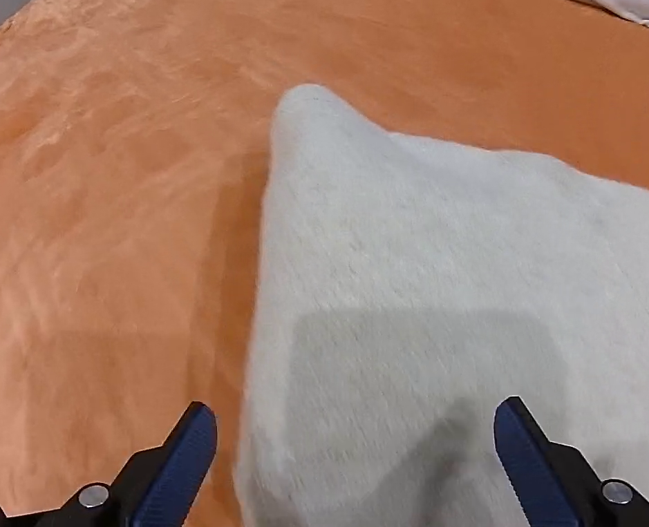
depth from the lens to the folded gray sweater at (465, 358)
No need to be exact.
~13 centimetres
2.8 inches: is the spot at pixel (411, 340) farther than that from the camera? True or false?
True
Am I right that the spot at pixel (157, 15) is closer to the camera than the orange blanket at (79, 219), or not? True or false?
False
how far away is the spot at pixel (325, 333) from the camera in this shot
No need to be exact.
~14 centimetres
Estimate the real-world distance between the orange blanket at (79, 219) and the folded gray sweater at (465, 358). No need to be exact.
~25 centimetres
